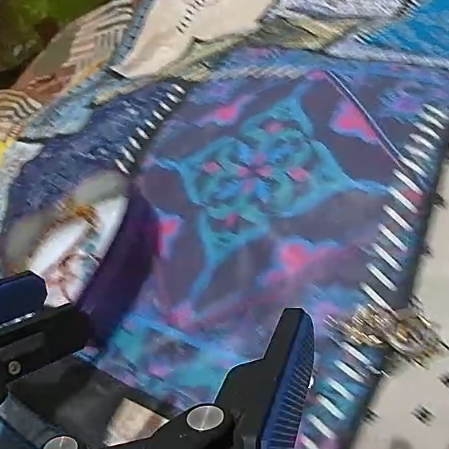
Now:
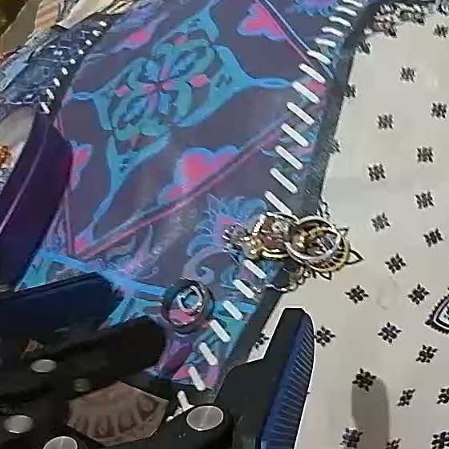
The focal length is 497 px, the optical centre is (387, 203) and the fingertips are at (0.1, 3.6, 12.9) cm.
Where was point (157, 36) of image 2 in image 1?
[244, 116]
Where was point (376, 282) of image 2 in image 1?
out of view
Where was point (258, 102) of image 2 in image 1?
[357, 202]
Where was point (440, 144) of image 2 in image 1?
out of view
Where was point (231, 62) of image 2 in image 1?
[329, 160]
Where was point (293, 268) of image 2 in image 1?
[392, 355]
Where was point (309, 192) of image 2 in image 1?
[406, 291]
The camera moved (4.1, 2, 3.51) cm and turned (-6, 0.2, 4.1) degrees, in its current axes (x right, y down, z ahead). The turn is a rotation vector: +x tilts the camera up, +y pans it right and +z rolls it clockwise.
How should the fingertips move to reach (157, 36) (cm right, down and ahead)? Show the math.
Same point in image 1: (244, 116)
Lens distortion: too large to triangulate
Depth by eye ≈ 26.4 cm
Right of the camera ≈ -13.9 cm
Down from the camera ≈ -10.1 cm
From the fingertips = (right, down, depth) - fingertips = (-13.9, -10.1, 26.4) - (0.1, 3.6, 12.9) = (-14.0, -13.7, 13.5) cm
If I closed now, would that point be between the fingertips? no
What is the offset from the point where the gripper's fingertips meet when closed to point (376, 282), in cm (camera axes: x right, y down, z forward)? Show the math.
Same point in image 1: out of view, so can't triangulate
Depth by eye ≈ 17.7 cm
Right of the camera = (x - centre x) * depth / focal length = (376 - 387) * 17.7 / 497 = -0.4 cm
Down from the camera = (y - centre y) * depth / focal length = (282 - 203) * 17.7 / 497 = 2.8 cm
From the fingertips = (right, down, depth) - fingertips = (-0.4, 2.8, 17.7) - (0.1, 3.6, 12.9) = (-0.5, -0.8, 4.8) cm
If I closed now, would that point be between the fingertips? no
